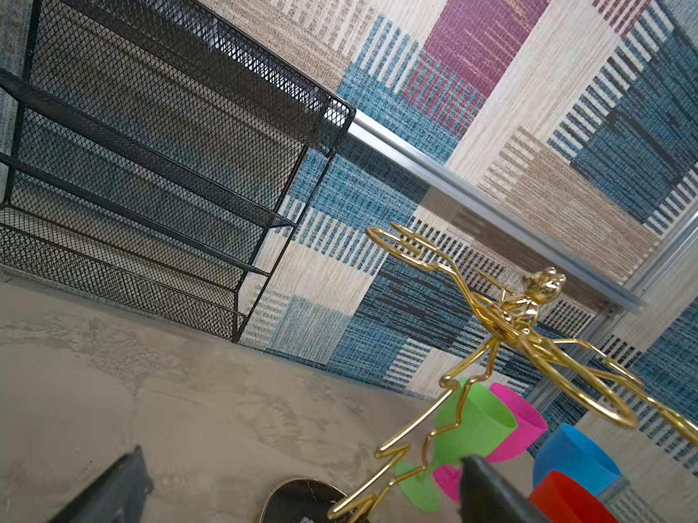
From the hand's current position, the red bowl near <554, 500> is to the right.
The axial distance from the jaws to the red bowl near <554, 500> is 15.2 centimeters.
